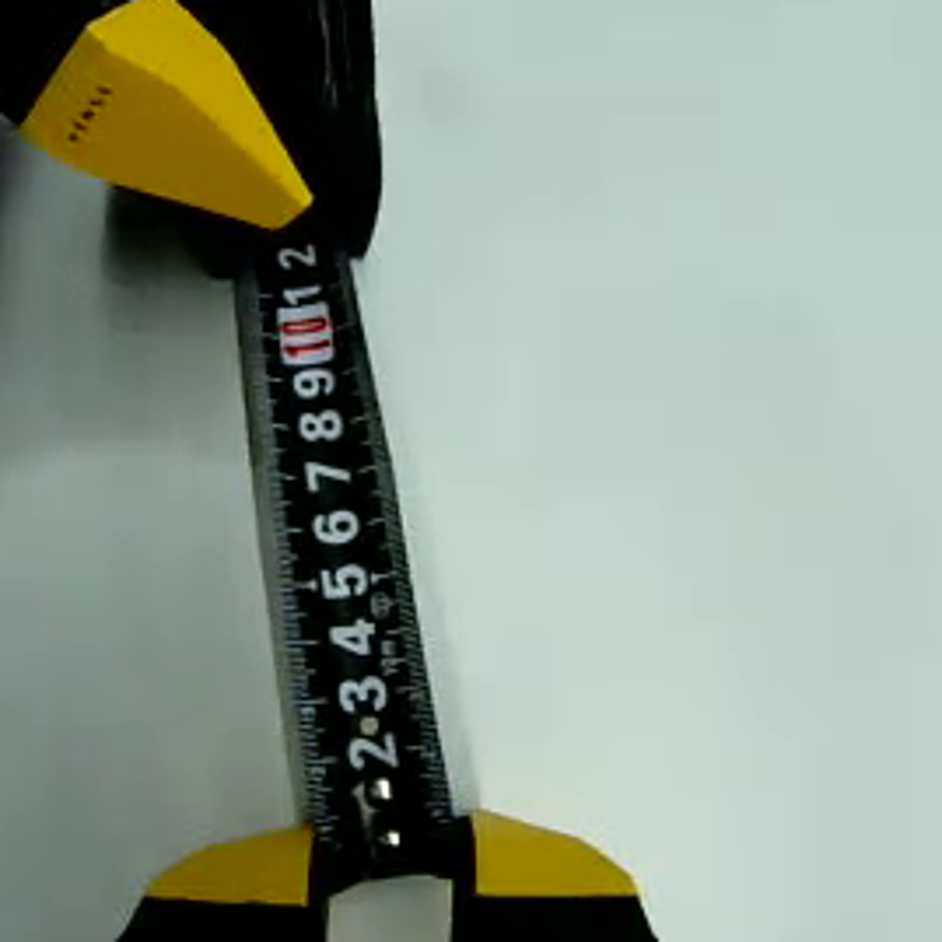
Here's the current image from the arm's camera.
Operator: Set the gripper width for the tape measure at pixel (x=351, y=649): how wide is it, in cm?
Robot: ~2.3 cm
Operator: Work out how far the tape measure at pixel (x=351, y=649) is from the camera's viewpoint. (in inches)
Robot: ~4.5 in
